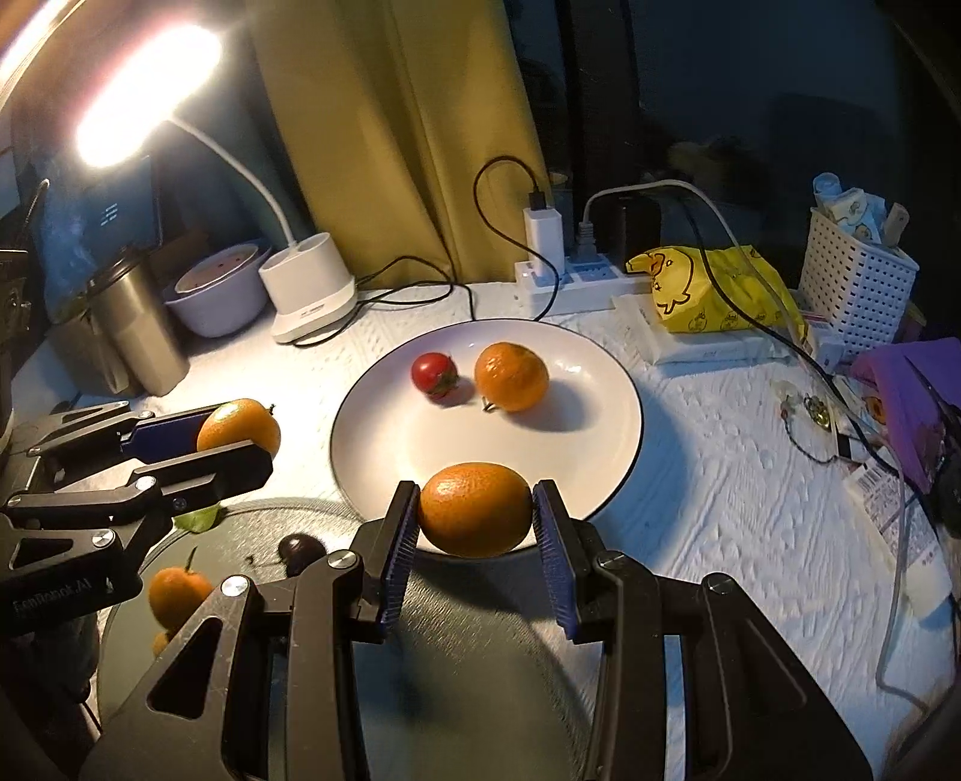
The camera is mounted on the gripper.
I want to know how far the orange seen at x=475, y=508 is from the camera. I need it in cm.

Approx. 10.4 centimetres

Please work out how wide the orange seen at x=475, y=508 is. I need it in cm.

Approx. 3.4 centimetres

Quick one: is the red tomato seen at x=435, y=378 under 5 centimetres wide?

Yes

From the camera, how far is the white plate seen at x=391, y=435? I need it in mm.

Approx. 229 millimetres

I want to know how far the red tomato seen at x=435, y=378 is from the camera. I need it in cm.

Approx. 23.5 centimetres

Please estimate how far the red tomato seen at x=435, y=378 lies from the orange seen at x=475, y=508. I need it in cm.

Approx. 14.1 centimetres

